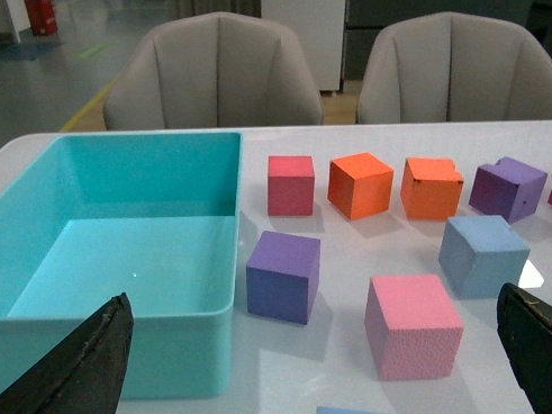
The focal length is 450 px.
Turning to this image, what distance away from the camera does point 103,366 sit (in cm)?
8.4

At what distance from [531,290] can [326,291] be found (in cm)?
21.2

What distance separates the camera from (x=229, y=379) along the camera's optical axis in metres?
0.36

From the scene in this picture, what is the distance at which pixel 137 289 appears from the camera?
1.537 ft

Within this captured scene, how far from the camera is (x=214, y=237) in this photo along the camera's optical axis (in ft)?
1.79

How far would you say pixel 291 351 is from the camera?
40.3 cm

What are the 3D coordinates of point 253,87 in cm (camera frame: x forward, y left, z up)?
(102.5, 5.2, 27.6)

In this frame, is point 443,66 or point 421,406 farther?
point 443,66

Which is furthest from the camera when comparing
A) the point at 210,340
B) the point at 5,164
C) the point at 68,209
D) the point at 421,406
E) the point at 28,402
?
the point at 5,164

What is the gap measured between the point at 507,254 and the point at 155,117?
814 millimetres

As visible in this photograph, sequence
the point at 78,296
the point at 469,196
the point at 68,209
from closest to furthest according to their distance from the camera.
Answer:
the point at 78,296 < the point at 68,209 < the point at 469,196

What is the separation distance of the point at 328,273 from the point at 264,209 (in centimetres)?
14.9

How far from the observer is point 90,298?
0.46 m

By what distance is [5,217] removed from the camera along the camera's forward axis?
1.420ft

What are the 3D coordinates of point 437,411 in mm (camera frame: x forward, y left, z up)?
(356, -126, -159)

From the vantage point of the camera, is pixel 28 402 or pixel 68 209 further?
pixel 68 209

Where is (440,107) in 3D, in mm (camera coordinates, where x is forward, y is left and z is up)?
(1048, -381, 232)

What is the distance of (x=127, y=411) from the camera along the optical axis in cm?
35.1

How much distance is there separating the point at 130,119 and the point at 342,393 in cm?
79.2

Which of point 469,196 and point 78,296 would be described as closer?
point 78,296

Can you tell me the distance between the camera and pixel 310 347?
1.341ft

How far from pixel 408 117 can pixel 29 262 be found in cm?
84.1

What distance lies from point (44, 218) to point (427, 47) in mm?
876
